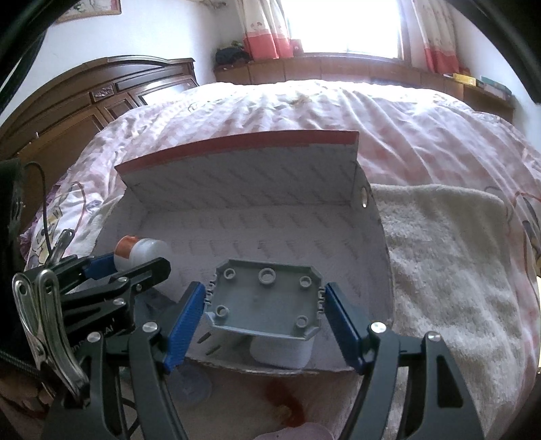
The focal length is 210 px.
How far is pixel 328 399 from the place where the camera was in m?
0.102

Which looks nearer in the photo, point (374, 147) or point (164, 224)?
point (164, 224)

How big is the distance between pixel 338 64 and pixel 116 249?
7.699 feet

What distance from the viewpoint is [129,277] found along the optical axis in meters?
0.114

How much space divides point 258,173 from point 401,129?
288 millimetres

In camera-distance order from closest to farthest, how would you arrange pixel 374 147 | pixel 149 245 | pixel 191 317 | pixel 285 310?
pixel 191 317
pixel 285 310
pixel 149 245
pixel 374 147

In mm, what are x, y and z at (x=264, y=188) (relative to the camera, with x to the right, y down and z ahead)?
(-6, -33, 213)

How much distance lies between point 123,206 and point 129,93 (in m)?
1.210

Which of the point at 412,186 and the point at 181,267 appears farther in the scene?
the point at 412,186

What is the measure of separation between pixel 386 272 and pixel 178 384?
0.174 m

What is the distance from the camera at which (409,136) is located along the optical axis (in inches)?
10.71

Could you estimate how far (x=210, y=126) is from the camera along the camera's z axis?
0.428 meters

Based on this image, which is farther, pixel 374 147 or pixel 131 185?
pixel 374 147

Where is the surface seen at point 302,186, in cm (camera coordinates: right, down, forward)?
(3.2, -3.3, 20.3)

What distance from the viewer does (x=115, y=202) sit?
30.9 cm

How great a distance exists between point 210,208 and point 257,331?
17.6cm

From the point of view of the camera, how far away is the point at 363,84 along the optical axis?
94.2 cm

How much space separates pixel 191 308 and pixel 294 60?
236.1 cm

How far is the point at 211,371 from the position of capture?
0.127 metres

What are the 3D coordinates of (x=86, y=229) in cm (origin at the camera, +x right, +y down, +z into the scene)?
(-36.2, 1.3, 29.0)

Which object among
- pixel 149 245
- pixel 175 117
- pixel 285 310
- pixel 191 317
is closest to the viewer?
pixel 191 317

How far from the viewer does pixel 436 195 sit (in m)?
0.189

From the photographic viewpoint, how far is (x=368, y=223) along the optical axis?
15.3 cm
